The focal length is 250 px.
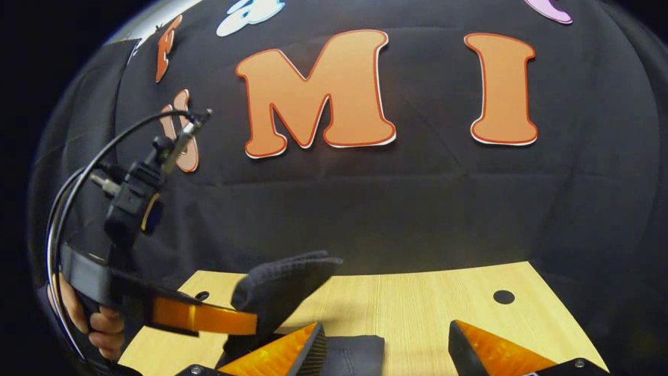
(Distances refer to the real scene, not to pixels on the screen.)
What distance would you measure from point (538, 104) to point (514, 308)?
511 millimetres

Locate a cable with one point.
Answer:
(91,166)

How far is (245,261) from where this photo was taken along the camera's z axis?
0.707 metres

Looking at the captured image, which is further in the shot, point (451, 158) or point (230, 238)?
point (230, 238)

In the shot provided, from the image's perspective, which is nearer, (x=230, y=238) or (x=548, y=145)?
(x=548, y=145)

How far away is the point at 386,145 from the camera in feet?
1.556

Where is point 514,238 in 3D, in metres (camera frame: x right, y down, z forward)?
(0.457, 0.132, 0.483)

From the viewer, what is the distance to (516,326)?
298 millimetres

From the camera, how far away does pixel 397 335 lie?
1.169 feet

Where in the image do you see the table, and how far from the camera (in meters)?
(425,325), 0.369 meters

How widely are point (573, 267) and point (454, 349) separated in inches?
28.79

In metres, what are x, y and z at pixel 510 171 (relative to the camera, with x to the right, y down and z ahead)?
(0.373, -0.056, 0.424)

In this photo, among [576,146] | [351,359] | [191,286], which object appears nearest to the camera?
[351,359]

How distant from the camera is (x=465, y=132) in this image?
0.422 m

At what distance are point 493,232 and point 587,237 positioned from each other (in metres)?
0.334

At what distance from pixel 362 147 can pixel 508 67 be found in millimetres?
369

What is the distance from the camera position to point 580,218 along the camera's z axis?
1.288ft

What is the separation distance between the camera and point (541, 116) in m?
0.359

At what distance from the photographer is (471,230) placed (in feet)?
1.634
